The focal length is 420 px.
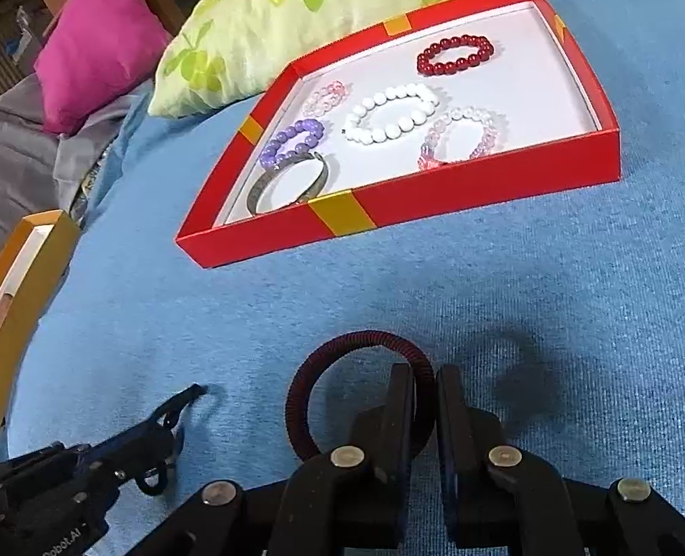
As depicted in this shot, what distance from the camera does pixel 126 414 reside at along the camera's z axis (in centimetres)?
24.7

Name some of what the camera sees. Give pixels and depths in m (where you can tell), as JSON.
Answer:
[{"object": "white bead bracelet", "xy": [391, 115]}, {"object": "dark red cord bracelet", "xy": [338, 385]}, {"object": "dark red bead bracelet", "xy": [453, 54]}, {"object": "red box", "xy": [413, 203], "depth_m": 0.195}, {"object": "grey bangle", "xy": [294, 189]}, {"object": "orange box", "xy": [17, 291]}]

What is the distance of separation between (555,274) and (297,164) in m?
0.205

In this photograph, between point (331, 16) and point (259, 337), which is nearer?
point (259, 337)

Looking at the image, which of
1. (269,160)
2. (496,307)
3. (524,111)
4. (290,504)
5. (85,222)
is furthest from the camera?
(85,222)

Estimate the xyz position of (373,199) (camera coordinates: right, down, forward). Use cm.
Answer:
(1.5, -3.8, 19.8)

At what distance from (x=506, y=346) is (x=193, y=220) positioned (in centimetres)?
22.5

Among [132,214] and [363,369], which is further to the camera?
[132,214]

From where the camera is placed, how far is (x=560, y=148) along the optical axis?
151 mm

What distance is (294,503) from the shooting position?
0.065m

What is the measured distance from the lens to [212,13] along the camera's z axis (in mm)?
484

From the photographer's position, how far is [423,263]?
18.7cm

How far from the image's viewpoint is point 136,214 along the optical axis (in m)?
0.465

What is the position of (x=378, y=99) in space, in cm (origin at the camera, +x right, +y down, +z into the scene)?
(2.3, -13.1, 28.6)

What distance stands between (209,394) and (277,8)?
421 millimetres

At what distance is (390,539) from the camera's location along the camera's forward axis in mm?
65

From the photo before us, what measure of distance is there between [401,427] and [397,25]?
391 mm

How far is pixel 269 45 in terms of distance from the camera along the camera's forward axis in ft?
1.413
